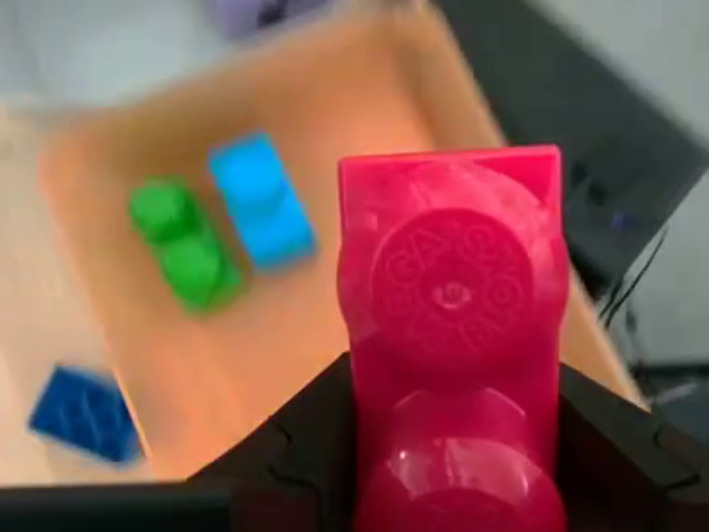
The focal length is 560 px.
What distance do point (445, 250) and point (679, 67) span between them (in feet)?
4.70

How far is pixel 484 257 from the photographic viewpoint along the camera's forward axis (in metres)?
0.07

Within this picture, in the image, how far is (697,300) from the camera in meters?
1.12

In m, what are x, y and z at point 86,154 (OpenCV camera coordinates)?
(-0.115, -0.048, 0.247)

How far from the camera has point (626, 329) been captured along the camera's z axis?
1.11m

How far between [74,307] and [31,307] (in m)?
0.02

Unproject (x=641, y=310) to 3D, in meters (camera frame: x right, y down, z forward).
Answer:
(0.608, 0.094, 1.120)

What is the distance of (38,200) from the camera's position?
0.30 meters

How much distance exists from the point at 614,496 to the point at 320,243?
235mm

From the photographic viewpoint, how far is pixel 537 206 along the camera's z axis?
7.2cm

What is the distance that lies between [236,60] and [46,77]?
131mm

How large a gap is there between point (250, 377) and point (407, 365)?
22.1 centimetres

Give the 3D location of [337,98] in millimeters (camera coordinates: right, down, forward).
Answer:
(-9, -90, 300)

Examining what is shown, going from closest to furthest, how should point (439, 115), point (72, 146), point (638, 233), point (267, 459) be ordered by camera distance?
point (267, 459) → point (72, 146) → point (439, 115) → point (638, 233)

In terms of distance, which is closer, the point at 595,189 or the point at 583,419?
the point at 583,419

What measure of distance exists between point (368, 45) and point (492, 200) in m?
0.23

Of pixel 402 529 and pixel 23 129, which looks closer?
pixel 402 529

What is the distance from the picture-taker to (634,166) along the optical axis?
0.68 meters

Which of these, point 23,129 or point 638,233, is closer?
point 23,129

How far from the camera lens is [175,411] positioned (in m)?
0.28

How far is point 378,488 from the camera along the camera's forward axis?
70 millimetres

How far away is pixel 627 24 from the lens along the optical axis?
4.025ft

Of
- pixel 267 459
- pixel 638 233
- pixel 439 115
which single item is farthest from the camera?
pixel 638 233
